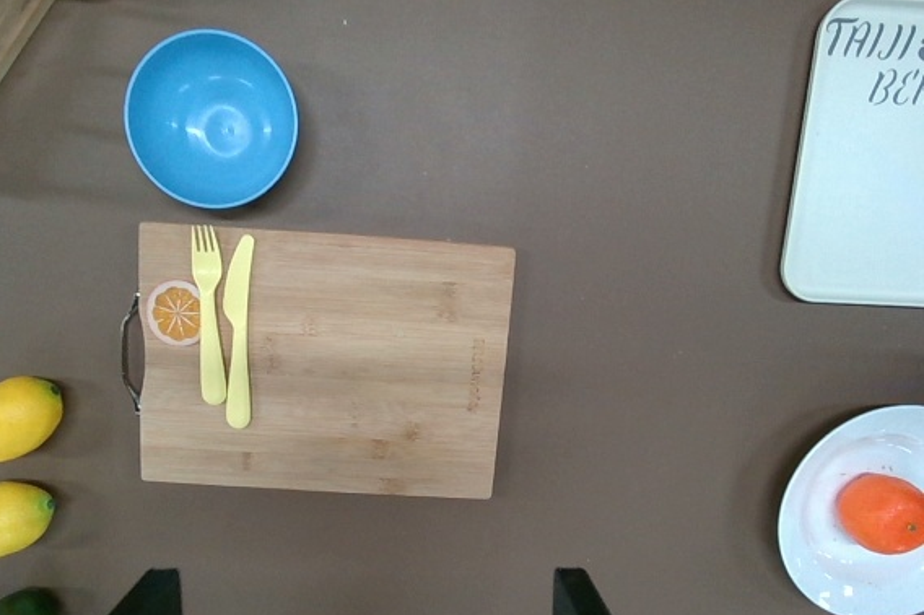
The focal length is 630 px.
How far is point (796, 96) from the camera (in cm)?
55.9
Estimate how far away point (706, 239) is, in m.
0.578
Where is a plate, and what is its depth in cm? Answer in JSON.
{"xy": [853, 239], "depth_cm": 58.0}
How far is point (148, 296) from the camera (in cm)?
55.3
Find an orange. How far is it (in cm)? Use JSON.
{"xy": [879, 506], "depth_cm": 59.0}
